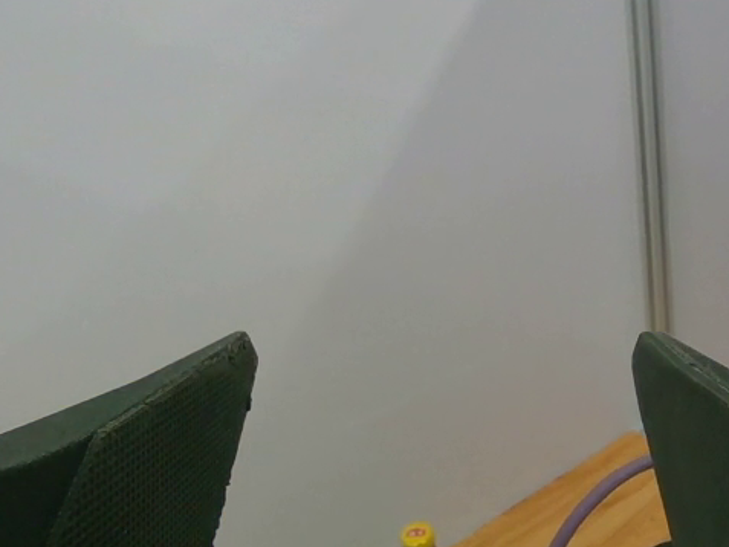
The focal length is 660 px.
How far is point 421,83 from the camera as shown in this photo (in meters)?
0.720

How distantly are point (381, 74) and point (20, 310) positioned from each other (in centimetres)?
40.4

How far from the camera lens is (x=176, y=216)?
0.636 meters

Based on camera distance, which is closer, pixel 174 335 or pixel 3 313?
pixel 3 313

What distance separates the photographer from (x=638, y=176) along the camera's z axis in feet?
2.971

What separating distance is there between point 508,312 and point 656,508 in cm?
33.5

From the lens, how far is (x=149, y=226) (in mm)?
627

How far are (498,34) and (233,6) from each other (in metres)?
0.311

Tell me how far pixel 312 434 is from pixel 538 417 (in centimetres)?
34.4

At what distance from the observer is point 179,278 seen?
64.9 cm

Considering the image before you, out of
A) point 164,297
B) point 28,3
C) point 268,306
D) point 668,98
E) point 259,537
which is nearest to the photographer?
point 28,3

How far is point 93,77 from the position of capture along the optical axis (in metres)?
0.580

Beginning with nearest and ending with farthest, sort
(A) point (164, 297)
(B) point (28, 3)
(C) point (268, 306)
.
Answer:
(B) point (28, 3) < (A) point (164, 297) < (C) point (268, 306)

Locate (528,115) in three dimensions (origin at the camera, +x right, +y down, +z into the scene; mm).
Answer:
(203, -196, 796)

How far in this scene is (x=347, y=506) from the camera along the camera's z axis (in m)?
0.792

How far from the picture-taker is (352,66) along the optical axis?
680mm

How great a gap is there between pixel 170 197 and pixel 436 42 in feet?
1.079

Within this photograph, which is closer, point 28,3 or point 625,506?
point 28,3

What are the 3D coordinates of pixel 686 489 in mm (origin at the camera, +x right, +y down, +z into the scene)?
(58, 39, 113)

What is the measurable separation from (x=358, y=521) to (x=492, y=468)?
0.202 m

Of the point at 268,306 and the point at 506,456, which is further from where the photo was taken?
the point at 506,456

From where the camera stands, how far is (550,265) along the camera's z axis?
2.841ft

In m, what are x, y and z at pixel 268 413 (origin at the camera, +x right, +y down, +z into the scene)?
(-0.100, 0.148, 0.721)
